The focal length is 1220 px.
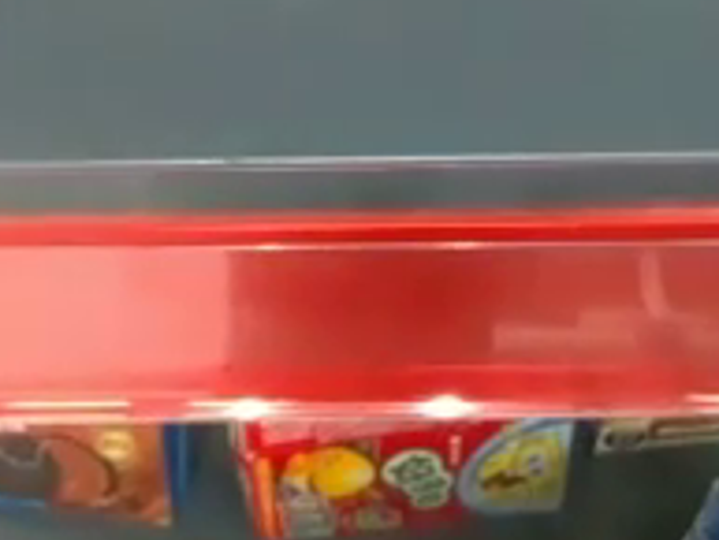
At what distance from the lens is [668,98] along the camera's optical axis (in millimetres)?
222

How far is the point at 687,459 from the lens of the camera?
0.631 metres

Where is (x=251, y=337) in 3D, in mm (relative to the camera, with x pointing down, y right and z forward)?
(12, -19, 216)

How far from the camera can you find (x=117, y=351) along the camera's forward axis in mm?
217

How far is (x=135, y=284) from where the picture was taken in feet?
0.689

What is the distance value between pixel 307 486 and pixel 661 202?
1.261 feet

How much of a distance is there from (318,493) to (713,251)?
1.282ft

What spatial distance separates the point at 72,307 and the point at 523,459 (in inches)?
15.81

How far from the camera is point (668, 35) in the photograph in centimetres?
23.2

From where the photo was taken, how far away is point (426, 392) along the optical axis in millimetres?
223

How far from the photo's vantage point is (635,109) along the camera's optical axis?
0.220 meters

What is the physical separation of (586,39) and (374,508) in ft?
1.298

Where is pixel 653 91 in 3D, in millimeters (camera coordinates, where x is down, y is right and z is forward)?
(-33, 53, 223)

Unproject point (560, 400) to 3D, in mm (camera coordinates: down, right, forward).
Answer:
(23, 36, 225)

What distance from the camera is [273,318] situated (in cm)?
21.4

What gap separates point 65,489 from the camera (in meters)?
0.599
